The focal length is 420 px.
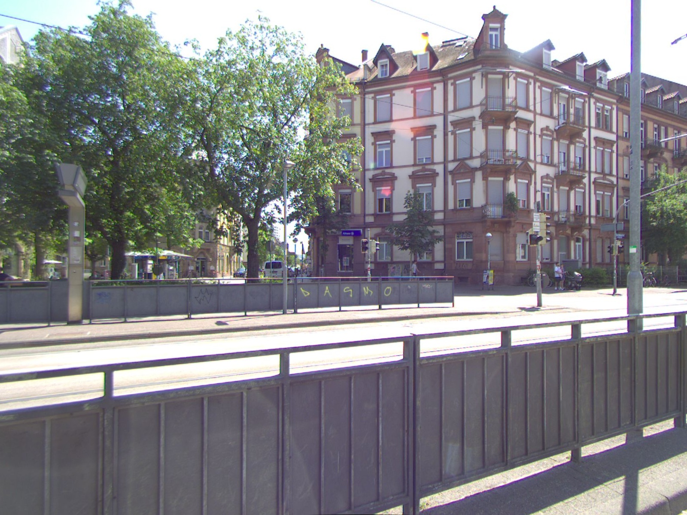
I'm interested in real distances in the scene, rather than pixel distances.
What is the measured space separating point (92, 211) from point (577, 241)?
34.1 meters

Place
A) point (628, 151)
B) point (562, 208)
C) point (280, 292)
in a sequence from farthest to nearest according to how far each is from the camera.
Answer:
point (562, 208)
point (280, 292)
point (628, 151)

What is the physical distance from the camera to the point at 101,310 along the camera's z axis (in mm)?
10132

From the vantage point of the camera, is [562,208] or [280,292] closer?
[280,292]

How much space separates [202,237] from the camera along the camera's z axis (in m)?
65.5

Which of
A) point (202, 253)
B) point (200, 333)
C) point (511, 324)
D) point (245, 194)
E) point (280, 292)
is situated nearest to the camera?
point (200, 333)

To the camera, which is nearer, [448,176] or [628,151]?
[628,151]

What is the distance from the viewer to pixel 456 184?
31398 mm

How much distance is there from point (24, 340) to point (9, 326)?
164cm

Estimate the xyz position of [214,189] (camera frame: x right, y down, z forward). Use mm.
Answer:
(-5932, -3002, 19875)

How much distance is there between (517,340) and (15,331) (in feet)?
31.5

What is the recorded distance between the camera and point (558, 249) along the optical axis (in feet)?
109

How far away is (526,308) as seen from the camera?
13464 millimetres

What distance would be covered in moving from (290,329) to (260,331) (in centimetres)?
67

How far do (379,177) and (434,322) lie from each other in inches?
984

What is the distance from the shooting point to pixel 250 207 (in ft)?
70.3

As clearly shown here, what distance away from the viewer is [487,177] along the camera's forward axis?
30.3 meters

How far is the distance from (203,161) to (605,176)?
1317 inches

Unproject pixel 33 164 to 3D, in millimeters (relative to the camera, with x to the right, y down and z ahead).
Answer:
(-12971, -3768, 18440)

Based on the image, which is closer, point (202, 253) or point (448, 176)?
point (448, 176)

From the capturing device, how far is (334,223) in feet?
102

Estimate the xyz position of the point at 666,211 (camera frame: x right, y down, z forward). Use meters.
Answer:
(24.96, -3.43, 31.48)

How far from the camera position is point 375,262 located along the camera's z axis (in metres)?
34.3
